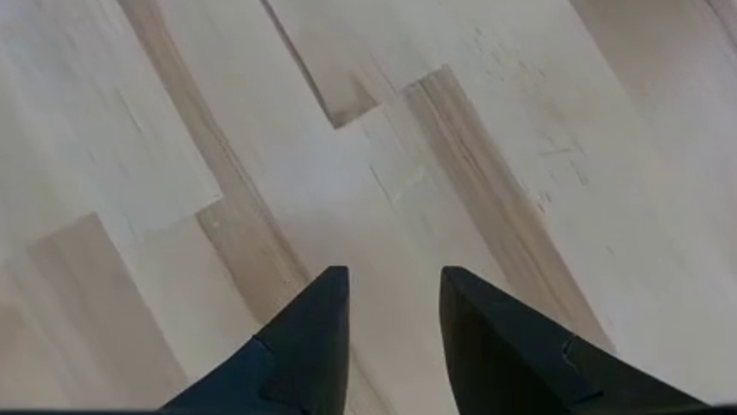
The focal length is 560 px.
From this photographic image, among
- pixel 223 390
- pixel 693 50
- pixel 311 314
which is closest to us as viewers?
pixel 223 390

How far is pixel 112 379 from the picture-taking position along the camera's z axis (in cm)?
19.5

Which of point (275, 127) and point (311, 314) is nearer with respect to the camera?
point (311, 314)

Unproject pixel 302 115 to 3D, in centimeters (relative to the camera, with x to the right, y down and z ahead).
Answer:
(-2.2, -3.1, 18.9)

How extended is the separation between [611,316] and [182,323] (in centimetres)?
14.4

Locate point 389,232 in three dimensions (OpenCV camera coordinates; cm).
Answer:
(0.7, 0.8, 18.8)

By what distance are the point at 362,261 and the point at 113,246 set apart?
88mm

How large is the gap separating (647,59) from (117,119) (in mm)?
179

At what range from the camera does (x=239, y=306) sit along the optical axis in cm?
19.2

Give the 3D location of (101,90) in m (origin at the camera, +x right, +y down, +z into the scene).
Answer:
(-0.094, -0.041, 0.194)

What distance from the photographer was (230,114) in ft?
0.626

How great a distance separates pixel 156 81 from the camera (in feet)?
0.631

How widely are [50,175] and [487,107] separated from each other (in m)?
0.154

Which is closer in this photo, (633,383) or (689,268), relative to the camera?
(633,383)

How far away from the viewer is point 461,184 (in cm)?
18.6

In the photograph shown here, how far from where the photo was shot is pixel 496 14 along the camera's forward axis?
0.185 metres

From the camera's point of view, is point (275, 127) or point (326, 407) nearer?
point (326, 407)

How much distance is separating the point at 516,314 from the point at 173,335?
0.471ft

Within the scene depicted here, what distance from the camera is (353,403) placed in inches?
7.46

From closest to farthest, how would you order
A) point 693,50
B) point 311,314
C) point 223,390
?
1. point 223,390
2. point 311,314
3. point 693,50

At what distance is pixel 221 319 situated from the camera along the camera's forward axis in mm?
192

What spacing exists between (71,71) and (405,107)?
0.119 metres

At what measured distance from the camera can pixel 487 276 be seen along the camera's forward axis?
18.6 centimetres
